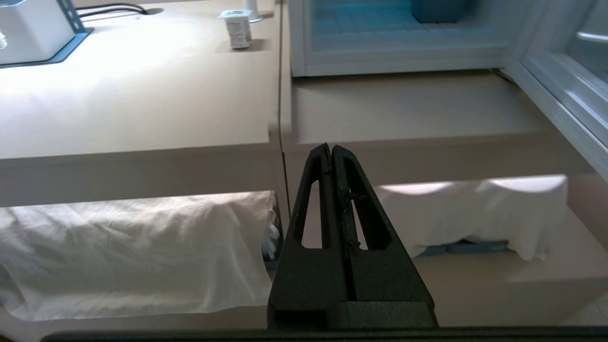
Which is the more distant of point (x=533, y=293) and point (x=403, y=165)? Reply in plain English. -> Point (x=533, y=293) sits farther back.
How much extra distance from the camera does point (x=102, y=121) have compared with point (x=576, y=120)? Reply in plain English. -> Just about 10.7 centimeters.
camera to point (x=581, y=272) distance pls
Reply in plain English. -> 78.3 centimeters, roughly.
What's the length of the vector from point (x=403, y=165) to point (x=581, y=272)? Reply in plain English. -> About 71.4 centimeters apart.
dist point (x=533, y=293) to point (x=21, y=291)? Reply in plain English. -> Estimated: 131.9 centimeters.
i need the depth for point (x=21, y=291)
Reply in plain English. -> Looks like 76.3 centimeters.
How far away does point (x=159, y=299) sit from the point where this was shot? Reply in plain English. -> 75.9 centimeters from the camera.
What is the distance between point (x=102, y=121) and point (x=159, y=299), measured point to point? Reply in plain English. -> Somewhere around 49.6 centimeters.
